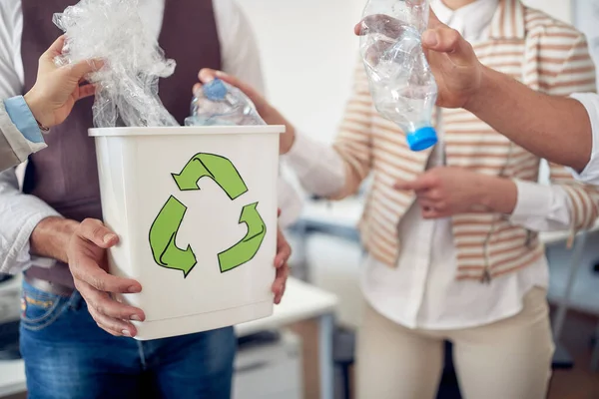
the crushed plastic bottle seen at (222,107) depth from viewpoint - 104 cm
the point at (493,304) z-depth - 123 cm
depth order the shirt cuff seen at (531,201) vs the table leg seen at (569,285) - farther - the table leg
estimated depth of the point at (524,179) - 123 cm
